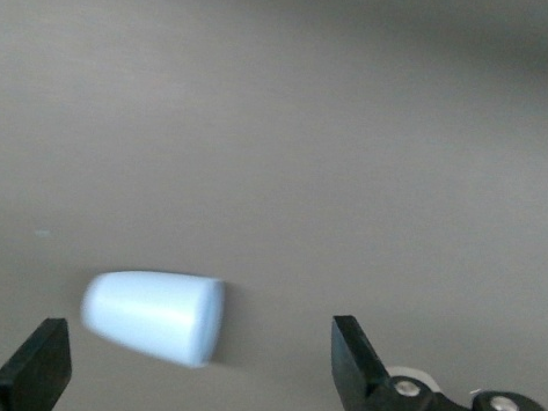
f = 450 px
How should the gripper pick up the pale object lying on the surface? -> Grip gently across its sides.
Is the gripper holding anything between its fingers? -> No, it's empty.
Does the end effector have to travel left to line up with the cup at (x=155, y=316)? Reply YES or NO. -> YES.
Suppose you drive the end effector forward by 10 centimetres. Would you still come up short of the cup at (x=155, y=316)? Reply YES or NO. -> YES.
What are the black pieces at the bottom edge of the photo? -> The gripper's fingers.
